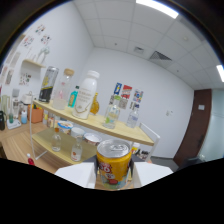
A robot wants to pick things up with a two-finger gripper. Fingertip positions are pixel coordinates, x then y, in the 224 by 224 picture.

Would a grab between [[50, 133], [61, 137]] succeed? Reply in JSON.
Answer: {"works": true}

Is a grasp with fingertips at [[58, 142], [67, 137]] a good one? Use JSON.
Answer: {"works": false, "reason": "misses"}

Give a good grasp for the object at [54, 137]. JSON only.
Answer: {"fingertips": [[50, 135], [62, 136]]}

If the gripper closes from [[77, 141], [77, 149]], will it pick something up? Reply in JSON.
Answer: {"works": true}

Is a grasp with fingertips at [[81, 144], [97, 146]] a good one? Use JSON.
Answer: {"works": false, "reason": "finger_hits_object"}

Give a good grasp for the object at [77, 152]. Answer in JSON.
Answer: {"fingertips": [[69, 144], [86, 146]]}

